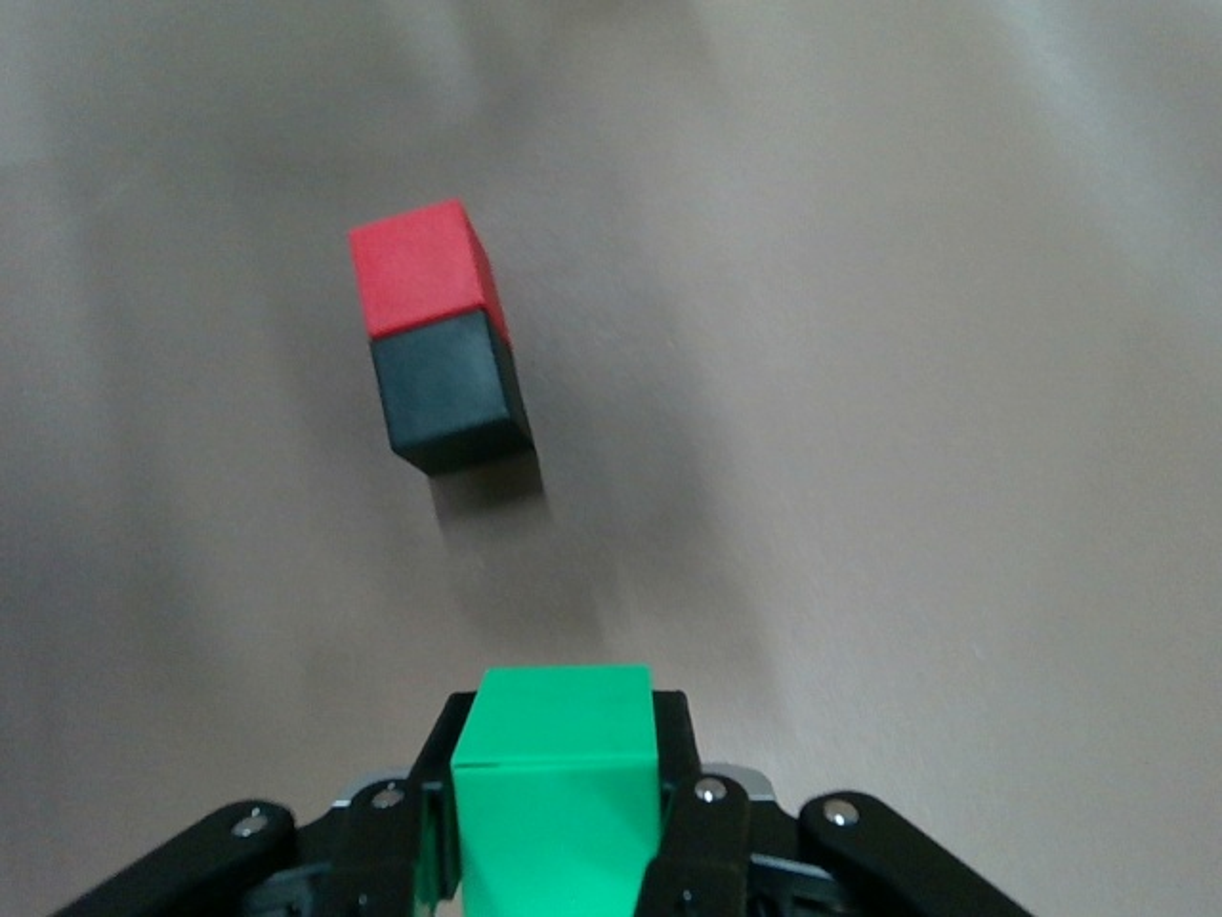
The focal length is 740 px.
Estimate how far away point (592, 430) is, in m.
0.23
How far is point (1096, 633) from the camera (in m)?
0.21
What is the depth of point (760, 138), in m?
0.25
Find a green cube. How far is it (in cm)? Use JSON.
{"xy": [554, 765], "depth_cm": 11.7}
